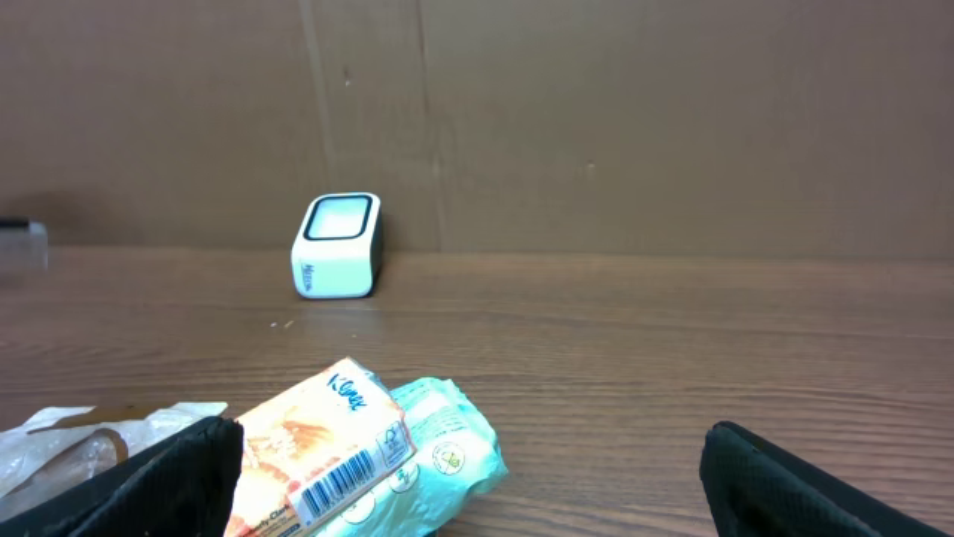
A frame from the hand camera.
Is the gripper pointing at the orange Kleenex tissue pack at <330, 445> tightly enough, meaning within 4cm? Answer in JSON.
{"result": false}

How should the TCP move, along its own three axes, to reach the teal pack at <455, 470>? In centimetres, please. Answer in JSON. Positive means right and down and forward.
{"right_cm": -0.7, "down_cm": 7.9, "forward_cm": 6.6}

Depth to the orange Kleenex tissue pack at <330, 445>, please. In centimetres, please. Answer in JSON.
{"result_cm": 17.6}

